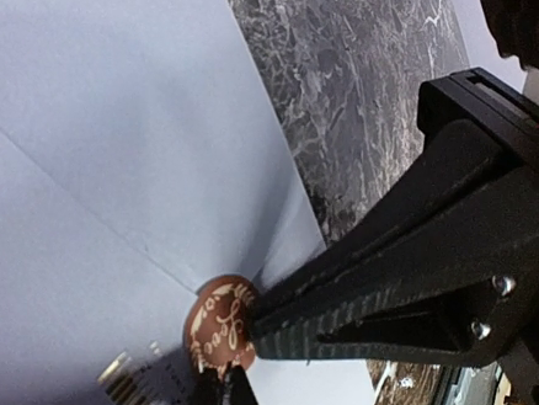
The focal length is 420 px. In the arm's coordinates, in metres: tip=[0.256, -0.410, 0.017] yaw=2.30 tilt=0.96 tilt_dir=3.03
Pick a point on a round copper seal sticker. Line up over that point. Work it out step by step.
Round copper seal sticker: pixel (217, 336)
Spot straight below the gripper: (205, 377)
Error right in the image ≈ 0.004 m
Error up in the image ≈ 0.010 m
Image right, in the arm's axes = (cos(yaw), sin(yaw)) = (cos(2.30), sin(2.30)) = (-0.666, 0.746)
Image up, in the arm's axes = (-sin(yaw), cos(yaw)) = (-0.746, -0.666)
Move = error right · image right + error up · image up = 0.004 · (-0.666, 0.746) + 0.010 · (-0.746, -0.666) = (-0.010, -0.004) m
Goal = tip + move = (0.256, -0.410) + (-0.010, -0.004) = (0.246, -0.414) m
Distance to move = √((-0.010)² + (-0.004)²) = 0.011 m
Lined up to begin with (within 0.02 m)? 0.011 < 0.02, so yes
